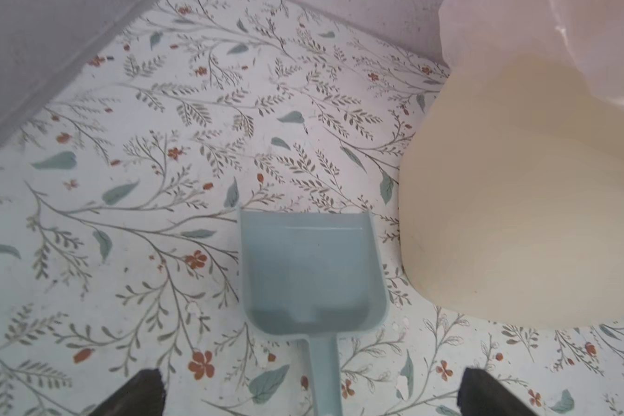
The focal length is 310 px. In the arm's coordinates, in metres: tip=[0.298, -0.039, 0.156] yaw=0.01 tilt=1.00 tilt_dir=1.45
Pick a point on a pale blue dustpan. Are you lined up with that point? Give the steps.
Pale blue dustpan: at (307, 270)
Where the gripper would land if lowered straight down: (264, 397)
Error right in the image ≈ 0.031 m
Error up in the image ≈ 0.092 m
Image right, in the arm's axes = (cos(yaw), sin(yaw)) = (cos(0.01), sin(0.01)) = (1.000, 0.010)
Image up, in the arm's axes = (-sin(yaw), cos(yaw)) = (-0.010, 1.000)
Move = error right × image right + error up × image up = 0.031 × (1.000, 0.010) + 0.092 × (-0.010, 1.000) = (0.030, 0.092) m
Goal = tip + move = (0.298, -0.039) + (0.030, 0.092) = (0.328, 0.053) m
Length of the move = √(0.030² + 0.092²) = 0.097 m
Lined up (within 0.02 m)? 0.097 ≥ 0.02, so no
